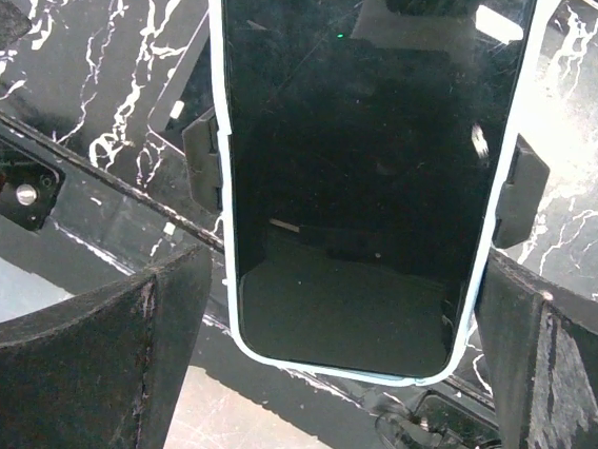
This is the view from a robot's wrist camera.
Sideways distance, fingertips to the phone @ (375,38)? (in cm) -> 1.1 cm to the right
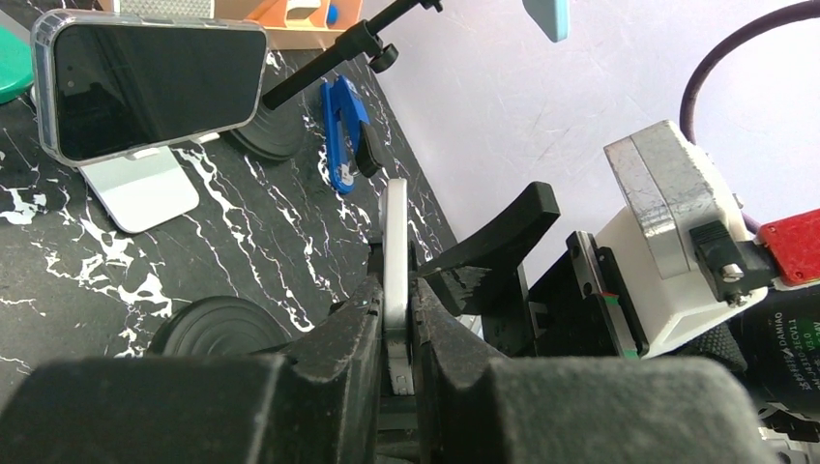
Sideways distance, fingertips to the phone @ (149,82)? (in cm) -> 13.8 cm to the left
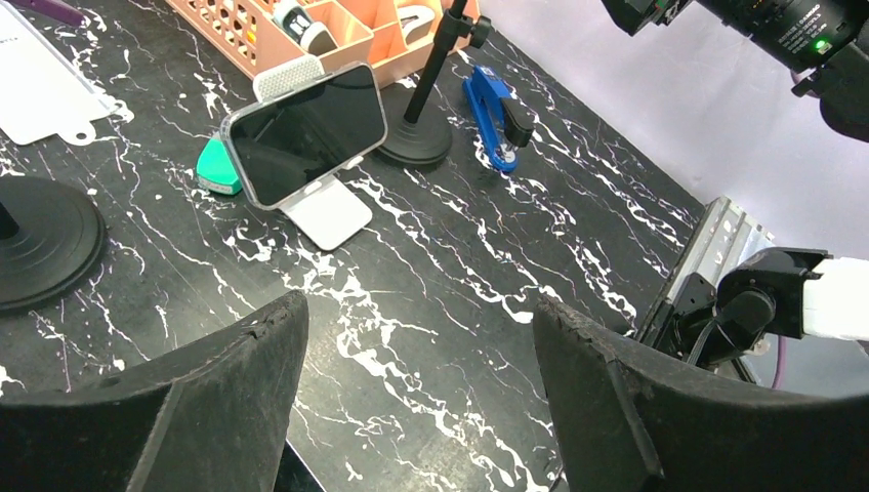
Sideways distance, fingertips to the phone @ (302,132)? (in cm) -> 9.5 cm to the left
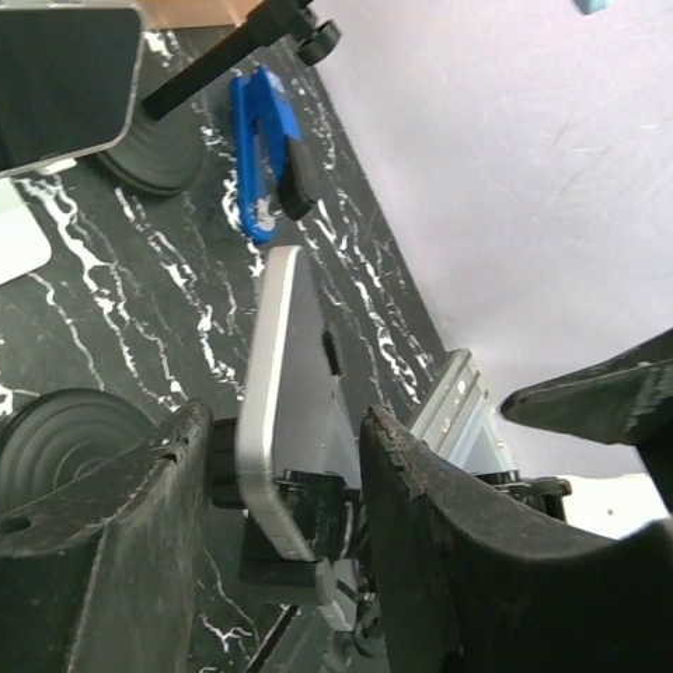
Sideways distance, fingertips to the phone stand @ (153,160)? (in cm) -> 9.2 cm to the left
